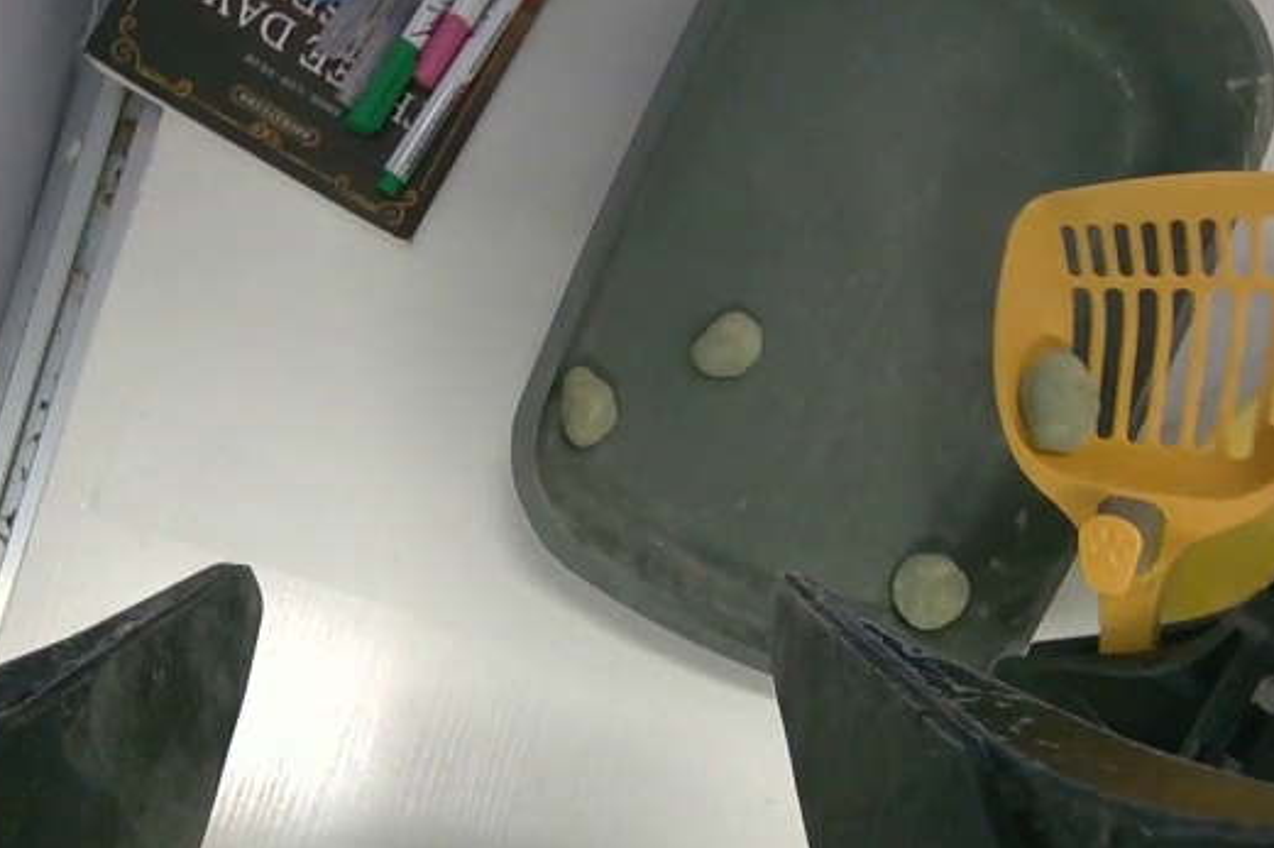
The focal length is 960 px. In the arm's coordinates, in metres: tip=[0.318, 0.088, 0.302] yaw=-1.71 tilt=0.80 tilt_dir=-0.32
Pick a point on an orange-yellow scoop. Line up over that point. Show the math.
Orange-yellow scoop: pixel (1118, 267)
Where the gripper would land: (443, 455)
Gap right in the picture: about 0.225 m
Gap up in the picture: about 0.072 m
Picture right, in the arm's axes = (cos(yaw), sin(yaw)) = (cos(-1.71), sin(-1.71)) = (-0.139, -0.990)
Picture up, in the arm's axes = (-sin(yaw), cos(yaw)) = (0.990, -0.139)
Move = gap right * picture right + gap up * picture up = 0.225 * (-0.139, -0.990) + 0.072 * (0.990, -0.139) = (0.040, -0.233) m
Goal = tip + move = (0.318, 0.088) + (0.040, -0.233) = (0.358, -0.145) m
Distance to move = sqrt(0.040^2 + (-0.233)^2) = 0.236 m
Lined up already (within 0.02 m)? 0.236 >= 0.02, so no
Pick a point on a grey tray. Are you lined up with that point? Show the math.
Grey tray: pixel (918, 54)
Where the gripper would land: (443, 455)
Gap right in the picture: about 0.227 m
Gap up in the picture: about 0.188 m
Picture right, in the arm's axes = (cos(yaw), sin(yaw)) = (cos(-1.71), sin(-1.71)) = (-0.139, -0.990)
Picture up, in the arm's axes = (-sin(yaw), cos(yaw)) = (0.990, -0.139)
Move = gap right * picture right + gap up * picture up = 0.227 * (-0.139, -0.990) + 0.188 * (0.990, -0.139) = (0.155, -0.251) m
Goal = tip + move = (0.318, 0.088) + (0.155, -0.251) = (0.473, -0.163) m
Distance to move = sqrt(0.155^2 + (-0.251)^2) = 0.295 m
Lined up (within 0.02 m)? 0.295 >= 0.02, so no
